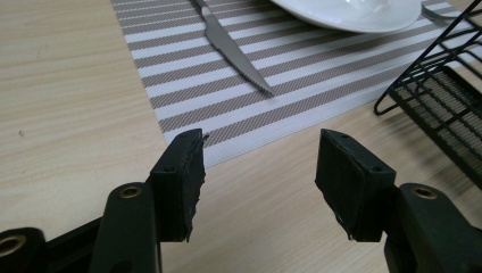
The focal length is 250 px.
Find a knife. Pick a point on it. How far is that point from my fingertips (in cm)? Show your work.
Where the fingertips would meet: pixel (263, 150), depth ~ 11.2 cm
Knife: pixel (232, 51), depth ~ 23.0 cm
Forward = object depth - fingertip depth = 23.0 - 11.2 = 11.8 cm
Right of the fingertips ~ -1.8 cm
Down from the fingertips ~ -8.5 cm
Straight-line distance = sqrt(forward**2 + right**2 + down**2) = sqrt(11.8**2 + (-1.8)**2 + (-8.5)**2) = 14.7 cm
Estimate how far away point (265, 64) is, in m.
0.232
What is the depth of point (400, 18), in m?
0.258
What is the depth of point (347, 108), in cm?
22.0
